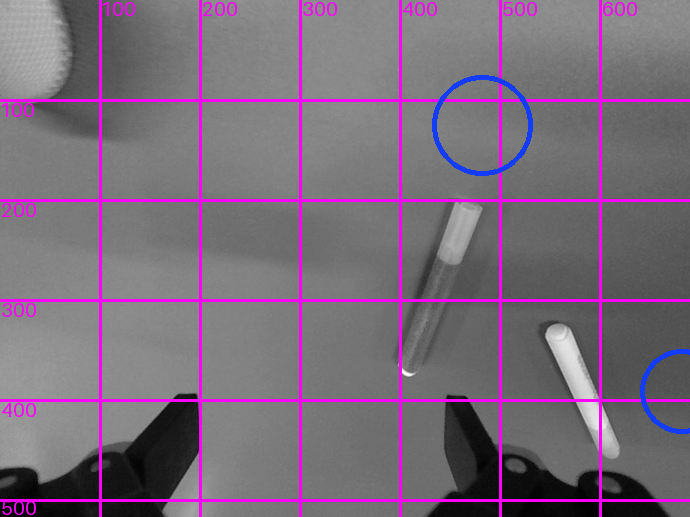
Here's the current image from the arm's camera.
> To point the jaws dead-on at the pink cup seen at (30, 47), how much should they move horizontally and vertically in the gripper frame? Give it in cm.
left 15.7 cm, up 17.0 cm
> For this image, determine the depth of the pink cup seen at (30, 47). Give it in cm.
21.9 cm
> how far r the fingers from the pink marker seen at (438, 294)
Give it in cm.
12.6 cm
